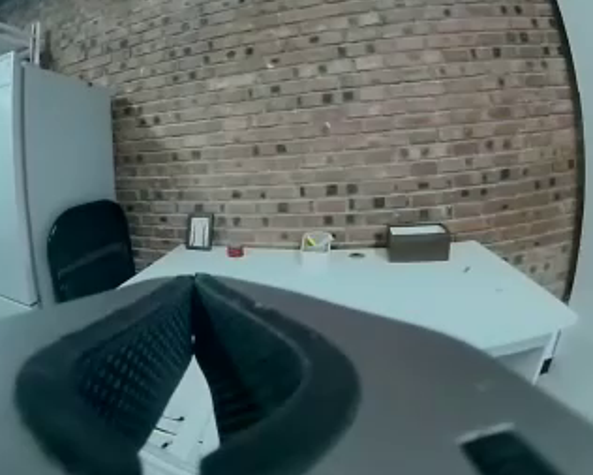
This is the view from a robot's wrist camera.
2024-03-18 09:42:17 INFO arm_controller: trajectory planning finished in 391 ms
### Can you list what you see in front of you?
I see a white desk with a small frame, a small red object, a pen holder and a dark box on it, plus a black chair, a tall pale cabinet and a brick wall.

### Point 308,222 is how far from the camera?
About 116.3 cm

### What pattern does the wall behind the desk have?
Brickwork with scattered dark bricks

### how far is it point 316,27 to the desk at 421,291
About 96.2 cm

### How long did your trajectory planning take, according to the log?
The log says trajectory planning took 391 ms.

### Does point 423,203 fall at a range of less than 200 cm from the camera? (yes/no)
Yes

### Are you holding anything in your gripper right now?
No, my gripper doesn't appear to be holding anything.

